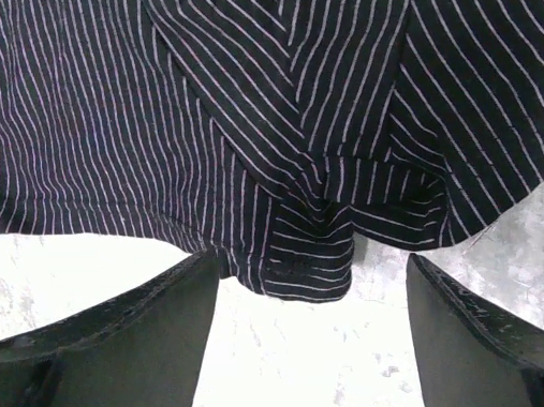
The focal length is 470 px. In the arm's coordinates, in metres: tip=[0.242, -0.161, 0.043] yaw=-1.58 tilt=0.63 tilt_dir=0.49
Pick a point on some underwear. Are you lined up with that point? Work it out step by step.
Underwear: at (250, 104)
Going straight down, the gripper lands at: (329, 242)
Offset right in the picture ≈ -0.030 m
Offset up in the picture ≈ 0.047 m
Picture right, in the arm's axes = (cos(yaw), sin(yaw)) = (cos(-1.58), sin(-1.58)) = (-0.009, -1.000)
Picture up, in the arm's axes = (-sin(yaw), cos(yaw)) = (1.000, -0.009)
Move = offset right × picture right + offset up × picture up = -0.030 × (-0.009, -1.000) + 0.047 × (1.000, -0.009) = (0.047, 0.030) m
Goal = tip + move = (0.242, -0.161) + (0.047, 0.030) = (0.289, -0.131) m
Length of the move = √(0.047² + 0.030²) = 0.056 m
Lined up (within 0.02 m)? 0.056 ≥ 0.02, so no
